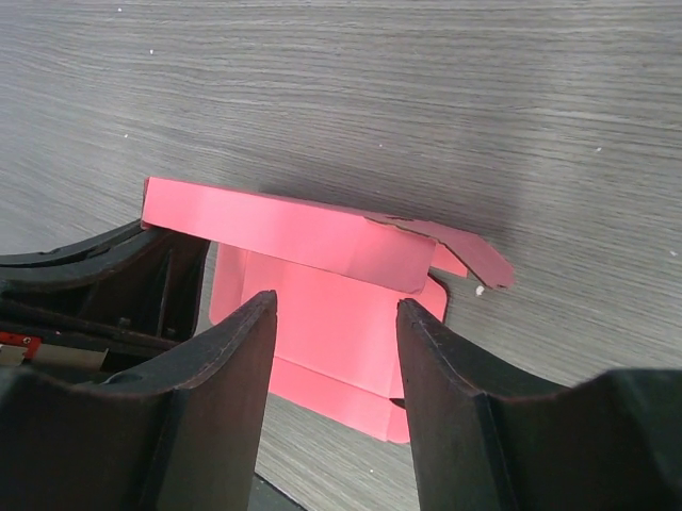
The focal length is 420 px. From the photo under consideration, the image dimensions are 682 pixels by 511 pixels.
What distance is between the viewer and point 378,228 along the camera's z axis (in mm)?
153

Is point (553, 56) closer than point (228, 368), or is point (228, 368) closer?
point (228, 368)

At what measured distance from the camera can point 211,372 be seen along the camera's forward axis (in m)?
0.079

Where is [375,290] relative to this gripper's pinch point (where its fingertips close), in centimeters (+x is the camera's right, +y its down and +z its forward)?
(2.2, 0.2, 9.3)

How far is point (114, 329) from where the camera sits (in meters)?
0.178

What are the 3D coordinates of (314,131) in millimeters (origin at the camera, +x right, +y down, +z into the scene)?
(-17, -76, 255)

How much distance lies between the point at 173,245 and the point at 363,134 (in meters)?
0.121

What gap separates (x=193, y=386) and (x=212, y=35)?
11.44 inches

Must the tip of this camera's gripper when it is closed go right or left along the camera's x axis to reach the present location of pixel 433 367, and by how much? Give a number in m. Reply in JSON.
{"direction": "right", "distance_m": 0.022}

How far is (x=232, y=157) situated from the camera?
29.2 centimetres

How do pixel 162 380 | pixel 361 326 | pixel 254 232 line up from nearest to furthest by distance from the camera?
pixel 162 380
pixel 254 232
pixel 361 326

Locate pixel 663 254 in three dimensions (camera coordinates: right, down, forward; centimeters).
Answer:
(13.5, 0.0, 17.4)

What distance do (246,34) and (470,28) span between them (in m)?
0.149

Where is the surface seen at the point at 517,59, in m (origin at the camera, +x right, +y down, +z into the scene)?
(0.082, -0.092, 0.195)

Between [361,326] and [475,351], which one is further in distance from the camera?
[361,326]

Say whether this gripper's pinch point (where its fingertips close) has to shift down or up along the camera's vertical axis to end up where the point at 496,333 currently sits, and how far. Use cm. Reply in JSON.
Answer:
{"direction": "down", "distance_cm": 2.2}

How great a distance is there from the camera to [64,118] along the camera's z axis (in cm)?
39.7

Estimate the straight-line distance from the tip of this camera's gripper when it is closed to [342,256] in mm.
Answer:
19

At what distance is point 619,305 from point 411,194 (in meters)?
0.111

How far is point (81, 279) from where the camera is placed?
0.541 feet

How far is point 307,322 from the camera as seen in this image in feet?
0.872

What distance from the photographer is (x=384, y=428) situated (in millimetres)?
239

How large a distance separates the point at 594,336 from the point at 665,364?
0.028m

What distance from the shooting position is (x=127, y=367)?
187 mm

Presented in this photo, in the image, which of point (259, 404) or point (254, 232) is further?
point (254, 232)

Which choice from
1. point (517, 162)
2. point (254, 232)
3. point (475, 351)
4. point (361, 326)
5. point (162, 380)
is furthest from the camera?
point (361, 326)

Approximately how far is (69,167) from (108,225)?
0.081 metres
